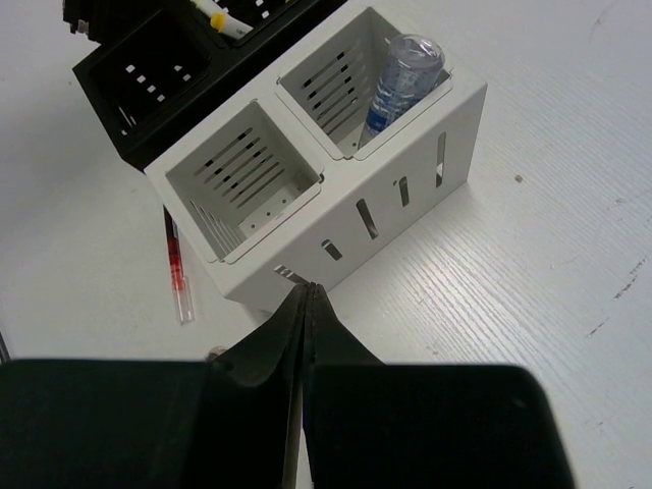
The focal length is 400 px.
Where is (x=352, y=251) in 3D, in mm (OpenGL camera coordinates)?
(20, 0, -297)

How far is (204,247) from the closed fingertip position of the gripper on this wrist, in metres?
0.105

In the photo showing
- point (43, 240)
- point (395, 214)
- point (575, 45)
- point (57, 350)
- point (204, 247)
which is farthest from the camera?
point (43, 240)

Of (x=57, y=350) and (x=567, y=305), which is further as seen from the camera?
(x=57, y=350)

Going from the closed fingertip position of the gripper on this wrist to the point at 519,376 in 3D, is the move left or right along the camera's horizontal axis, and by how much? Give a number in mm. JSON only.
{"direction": "right", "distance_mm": 23}

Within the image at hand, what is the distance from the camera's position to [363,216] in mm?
258

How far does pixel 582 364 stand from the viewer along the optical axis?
282mm

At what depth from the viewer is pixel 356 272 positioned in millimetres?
340

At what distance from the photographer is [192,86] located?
26.6 cm

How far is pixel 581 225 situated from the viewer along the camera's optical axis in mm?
306

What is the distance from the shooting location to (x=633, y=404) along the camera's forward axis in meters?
0.268

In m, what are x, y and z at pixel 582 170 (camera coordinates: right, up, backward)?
(0.205, 0.064, -0.317)

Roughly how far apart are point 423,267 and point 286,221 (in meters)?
0.148

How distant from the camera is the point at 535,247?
31.0 cm

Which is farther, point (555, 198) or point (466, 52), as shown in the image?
point (466, 52)

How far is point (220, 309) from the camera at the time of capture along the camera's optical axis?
0.362 m

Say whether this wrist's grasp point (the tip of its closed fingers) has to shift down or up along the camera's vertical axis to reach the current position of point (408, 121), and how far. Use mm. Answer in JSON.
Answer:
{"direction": "up", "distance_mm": 88}

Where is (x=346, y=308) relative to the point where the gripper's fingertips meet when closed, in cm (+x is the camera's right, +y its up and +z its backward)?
(2.3, -3.2, -18.5)

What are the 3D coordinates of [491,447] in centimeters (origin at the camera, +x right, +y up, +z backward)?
(1.2, -1.5, -3.0)

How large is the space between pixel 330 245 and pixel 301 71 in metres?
0.113

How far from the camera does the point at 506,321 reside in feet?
0.988

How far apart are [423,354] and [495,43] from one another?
0.289 meters

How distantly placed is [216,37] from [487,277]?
267 millimetres

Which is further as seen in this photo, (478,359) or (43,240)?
(43,240)

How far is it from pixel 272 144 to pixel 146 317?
0.697 ft

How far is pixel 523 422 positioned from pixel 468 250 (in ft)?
1.012

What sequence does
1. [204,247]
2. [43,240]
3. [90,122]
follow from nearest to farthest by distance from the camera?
[204,247]
[43,240]
[90,122]
